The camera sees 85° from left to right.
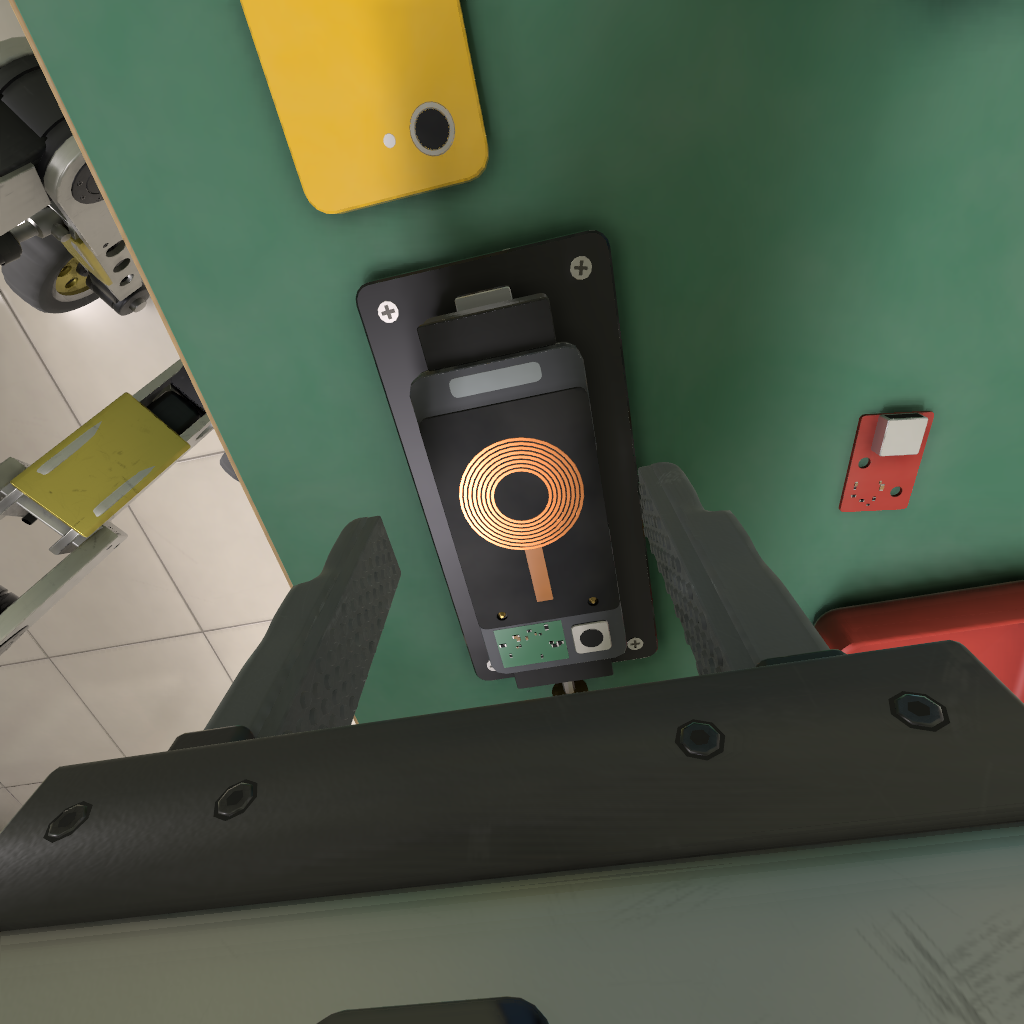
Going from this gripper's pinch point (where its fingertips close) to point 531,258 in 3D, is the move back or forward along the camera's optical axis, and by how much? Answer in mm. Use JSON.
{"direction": "forward", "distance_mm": 23}

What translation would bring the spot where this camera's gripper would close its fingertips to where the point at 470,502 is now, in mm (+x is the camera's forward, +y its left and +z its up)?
(32, 14, 6)

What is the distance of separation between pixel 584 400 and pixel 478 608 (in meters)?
0.086

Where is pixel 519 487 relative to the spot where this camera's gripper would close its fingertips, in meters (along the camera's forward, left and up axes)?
(0.029, -0.002, 0.011)

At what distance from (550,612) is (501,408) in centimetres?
7.9

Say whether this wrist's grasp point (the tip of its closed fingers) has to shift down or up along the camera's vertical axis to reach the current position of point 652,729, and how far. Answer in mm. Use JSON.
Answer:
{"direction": "down", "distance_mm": 20}

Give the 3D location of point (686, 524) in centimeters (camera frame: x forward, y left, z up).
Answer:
(11.4, -3.6, -0.3)

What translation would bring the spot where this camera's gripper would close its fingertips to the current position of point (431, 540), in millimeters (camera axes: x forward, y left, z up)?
(81, 34, -9)

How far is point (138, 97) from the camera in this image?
165mm

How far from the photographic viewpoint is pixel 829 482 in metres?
0.218

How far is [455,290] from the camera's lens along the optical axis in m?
0.180

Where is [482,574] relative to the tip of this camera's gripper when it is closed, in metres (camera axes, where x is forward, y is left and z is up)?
(0.045, 0.011, -0.019)

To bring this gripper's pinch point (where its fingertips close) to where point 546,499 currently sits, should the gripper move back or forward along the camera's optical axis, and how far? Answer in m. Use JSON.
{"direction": "forward", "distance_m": 0.031}

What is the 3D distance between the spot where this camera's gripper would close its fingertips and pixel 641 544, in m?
0.088

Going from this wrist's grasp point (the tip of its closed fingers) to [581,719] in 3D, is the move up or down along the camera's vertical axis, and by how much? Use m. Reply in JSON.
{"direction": "down", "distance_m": 0.020}

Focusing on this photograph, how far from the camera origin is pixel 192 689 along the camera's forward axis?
137.3 centimetres

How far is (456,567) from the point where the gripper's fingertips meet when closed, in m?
0.083

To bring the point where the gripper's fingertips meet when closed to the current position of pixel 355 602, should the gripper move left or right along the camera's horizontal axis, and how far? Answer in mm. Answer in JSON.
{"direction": "left", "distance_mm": 35}

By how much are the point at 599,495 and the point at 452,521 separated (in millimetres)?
50

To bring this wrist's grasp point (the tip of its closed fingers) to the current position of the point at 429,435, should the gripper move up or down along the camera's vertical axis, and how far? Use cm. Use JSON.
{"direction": "up", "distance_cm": 2.7}
